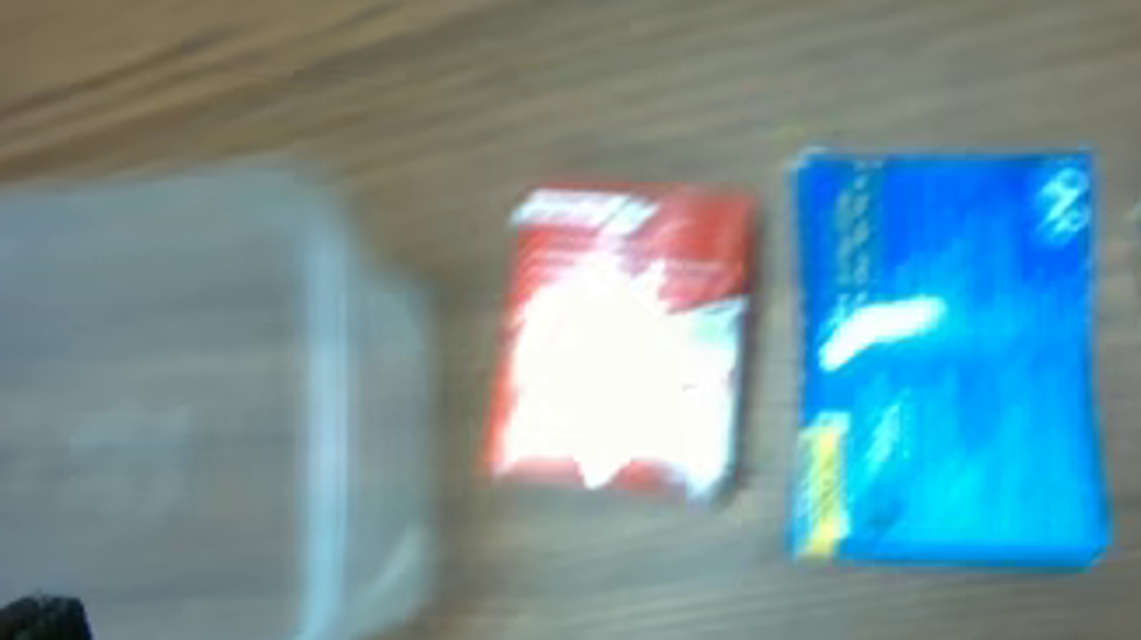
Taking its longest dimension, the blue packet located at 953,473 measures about 11.4cm.
